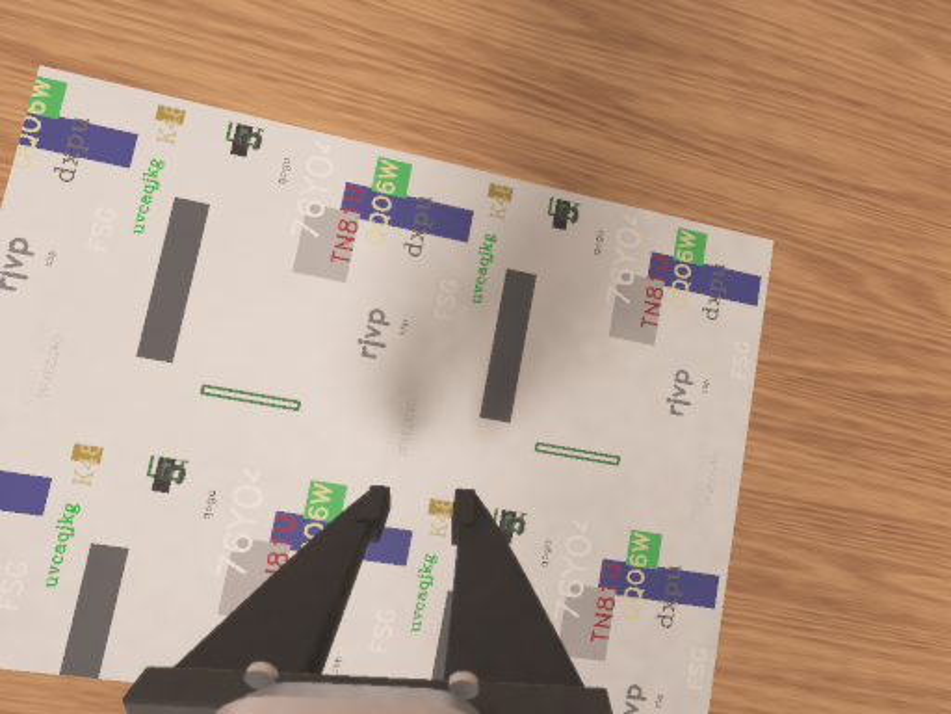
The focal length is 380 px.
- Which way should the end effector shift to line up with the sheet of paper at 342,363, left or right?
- Horizontally, the sheet of paper at 342,363 is offset from the gripper to the left.
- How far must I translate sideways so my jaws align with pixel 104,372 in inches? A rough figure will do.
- The lateral move that lines the hand up with pixel 104,372 is 5 inches left.
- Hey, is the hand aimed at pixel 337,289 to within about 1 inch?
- no
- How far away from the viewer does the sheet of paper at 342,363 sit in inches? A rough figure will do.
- The sheet of paper at 342,363 is at a depth of 6 inches.
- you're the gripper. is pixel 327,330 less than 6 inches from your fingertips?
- yes
